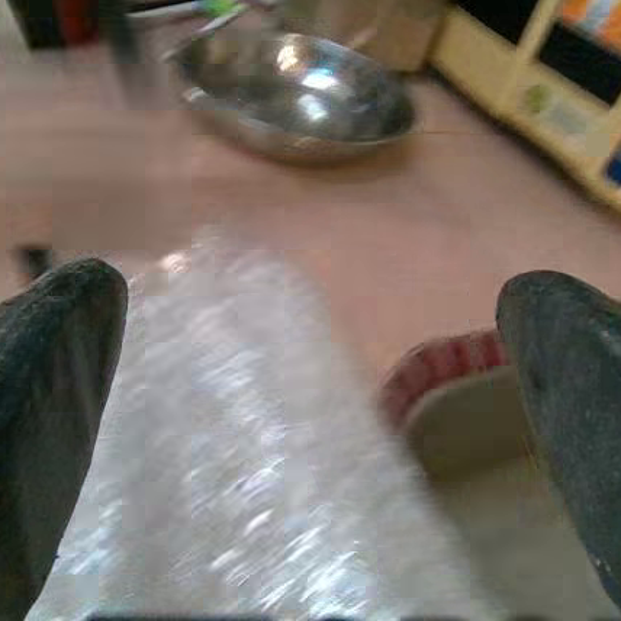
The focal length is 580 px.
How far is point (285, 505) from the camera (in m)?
0.168
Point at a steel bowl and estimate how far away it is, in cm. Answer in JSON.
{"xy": [302, 99], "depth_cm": 42.3}
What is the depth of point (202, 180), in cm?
32.6
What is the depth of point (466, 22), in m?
0.448
